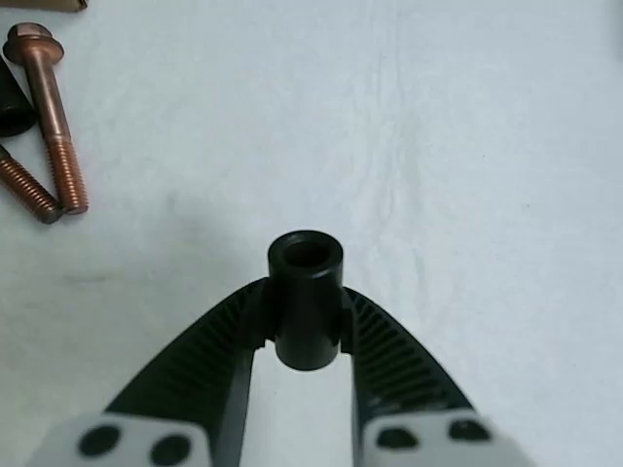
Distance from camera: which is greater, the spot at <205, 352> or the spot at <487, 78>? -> Farther: the spot at <487, 78>
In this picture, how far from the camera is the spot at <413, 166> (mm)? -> Close to 190 mm.
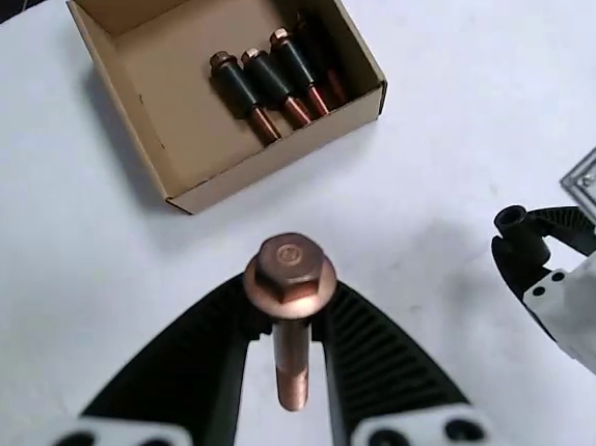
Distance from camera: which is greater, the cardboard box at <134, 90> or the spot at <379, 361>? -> Farther: the cardboard box at <134, 90>
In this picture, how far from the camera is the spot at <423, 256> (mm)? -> Close to 303 mm.
